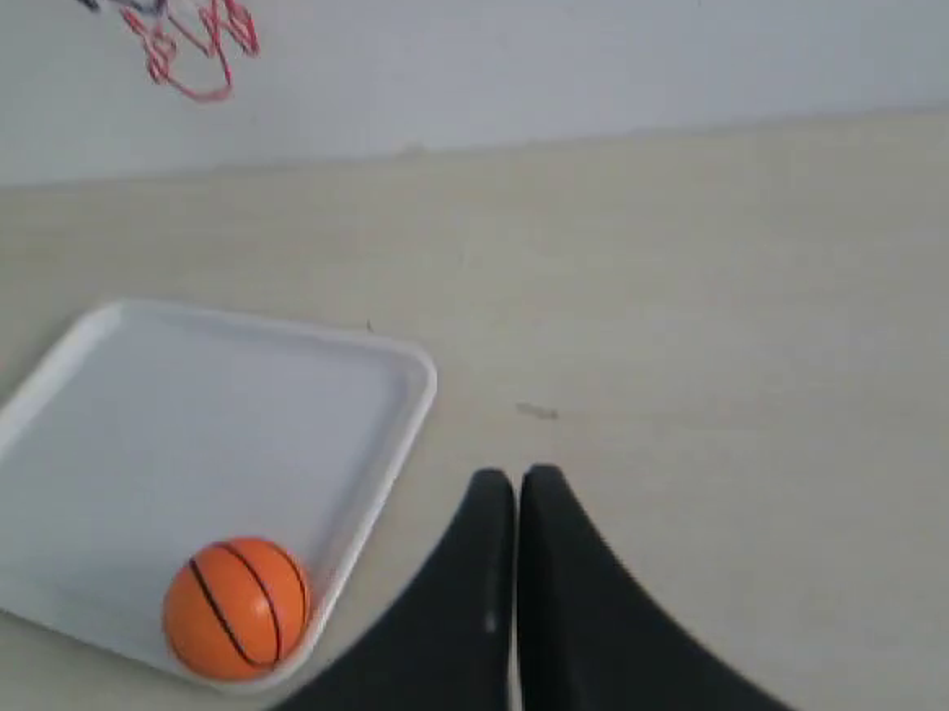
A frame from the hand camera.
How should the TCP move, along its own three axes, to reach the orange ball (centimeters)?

Left by 10.9 cm, down by 15.0 cm and forward by 16.0 cm

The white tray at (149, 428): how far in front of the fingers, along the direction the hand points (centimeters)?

31.8 cm

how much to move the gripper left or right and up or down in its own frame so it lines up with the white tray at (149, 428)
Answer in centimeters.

Left by 21.1 cm and down by 15.4 cm

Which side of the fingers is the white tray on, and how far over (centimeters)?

Left by 21.1 cm

